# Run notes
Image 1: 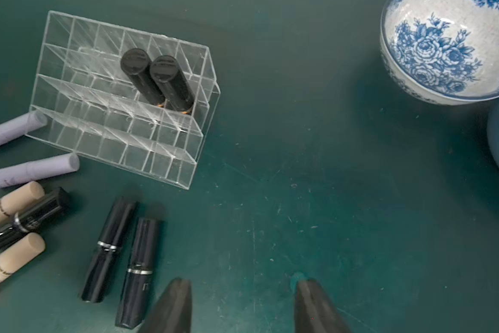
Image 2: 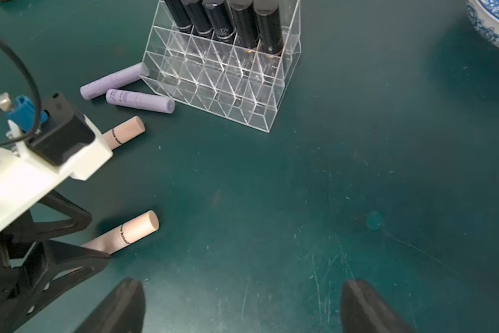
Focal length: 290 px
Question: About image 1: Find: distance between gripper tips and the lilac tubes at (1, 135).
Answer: 11.9 inches.

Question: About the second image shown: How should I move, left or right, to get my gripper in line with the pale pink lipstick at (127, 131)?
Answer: Left.

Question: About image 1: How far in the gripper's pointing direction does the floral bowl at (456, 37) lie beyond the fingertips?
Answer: 8.8 inches.

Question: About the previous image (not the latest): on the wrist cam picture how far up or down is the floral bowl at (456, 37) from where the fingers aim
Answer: Up 1.6 inches.

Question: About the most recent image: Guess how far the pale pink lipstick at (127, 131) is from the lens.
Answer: 12.4 inches.

